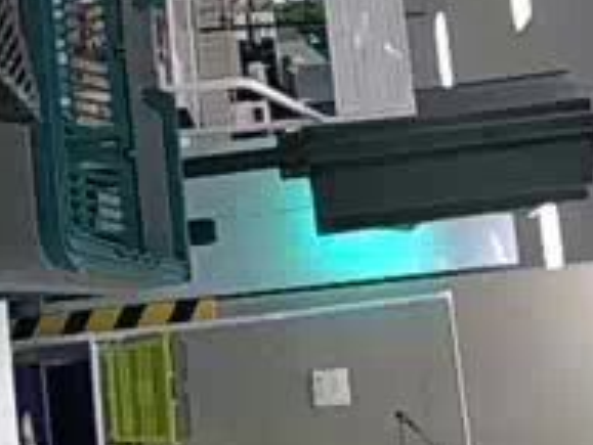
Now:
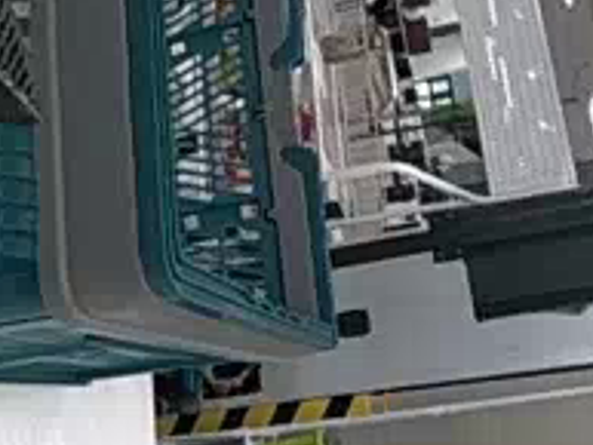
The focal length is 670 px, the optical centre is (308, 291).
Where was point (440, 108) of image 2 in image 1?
[293, 5]
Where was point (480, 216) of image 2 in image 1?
[326, 137]
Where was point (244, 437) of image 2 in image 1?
[88, 341]
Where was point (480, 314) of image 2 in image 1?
[322, 229]
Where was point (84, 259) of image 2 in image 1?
out of view
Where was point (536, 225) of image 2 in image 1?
[375, 150]
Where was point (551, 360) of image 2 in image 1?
[383, 271]
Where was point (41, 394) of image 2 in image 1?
out of view
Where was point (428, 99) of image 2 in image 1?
out of view
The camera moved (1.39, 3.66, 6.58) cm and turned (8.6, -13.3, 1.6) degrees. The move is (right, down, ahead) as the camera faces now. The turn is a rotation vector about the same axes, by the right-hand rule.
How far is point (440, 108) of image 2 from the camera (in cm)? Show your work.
Match in image 1: (293, 5)
Lens distortion: small
Corrected for the turn = (293, 5) rotated by (-8.6, 13.3, -1.6) degrees = (441, 112)
Shift in y = 112 - 108 = 4 px, too small to triangulate
Depth by eye ≈ 886.8 cm
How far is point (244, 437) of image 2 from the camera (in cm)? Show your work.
Match in image 1: (88, 341)
Lens distortion: small
Corrected for the turn = (88, 341) rotated by (-8.6, 13.3, -1.6) degrees = (251, 444)
Shift in x = 251 - 244 = 7 px, too small to triangulate
Depth by eye ≈ 200.6 cm
